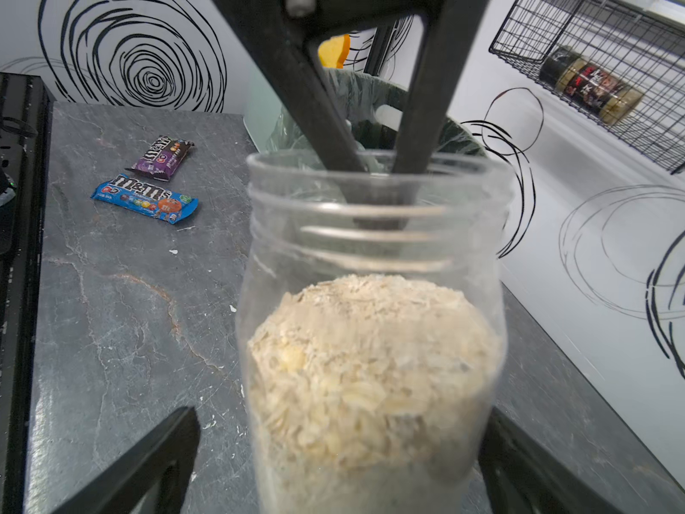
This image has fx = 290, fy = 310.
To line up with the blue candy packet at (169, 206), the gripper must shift left.
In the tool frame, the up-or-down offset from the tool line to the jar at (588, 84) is 10.5 centimeters up.
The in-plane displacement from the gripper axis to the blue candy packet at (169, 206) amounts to 24.9 centimeters left and 4.0 centimeters down.
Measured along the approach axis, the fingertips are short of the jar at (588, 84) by 32.1 centimeters.
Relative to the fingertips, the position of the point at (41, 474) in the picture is lower.
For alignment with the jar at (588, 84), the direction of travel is right.
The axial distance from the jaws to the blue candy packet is 34.4 centimeters.
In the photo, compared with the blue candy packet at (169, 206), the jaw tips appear lower.
